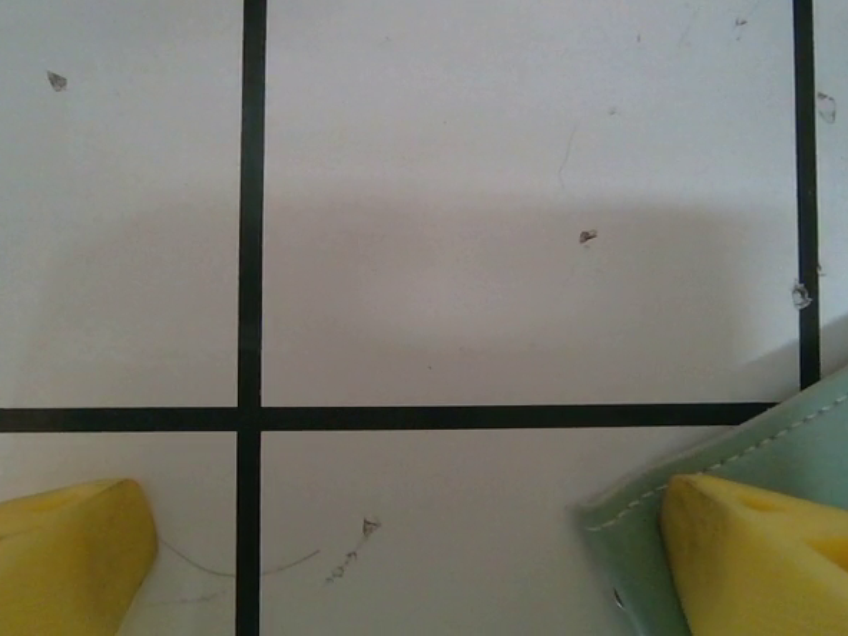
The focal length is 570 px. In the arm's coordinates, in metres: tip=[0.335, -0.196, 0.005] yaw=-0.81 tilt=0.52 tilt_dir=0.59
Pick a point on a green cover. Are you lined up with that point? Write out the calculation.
Green cover: pixel (792, 450)
Going straight down, the gripper lands at: (398, 498)
Offset right in the image ≈ 0.065 m
Offset up in the image ≈ 0.009 m
Image right, in the arm's axes = (cos(yaw), sin(yaw)) = (cos(-0.81), sin(-0.81)) = (0.689, -0.724)
Image up, in the arm's axes = (-sin(yaw), cos(yaw)) = (0.724, 0.689)
Move = offset right · image right + offset up · image up = 0.065 · (0.689, -0.724) + 0.009 · (0.724, 0.689) = (0.051, -0.041) m
Target = tip + move = (0.335, -0.196) + (0.051, -0.041) = (0.386, -0.237) m
Distance to move = √(0.051² + (-0.041)²) = 0.065 m
Lined up (within 0.02 m)? 0.065 ≥ 0.02, so no
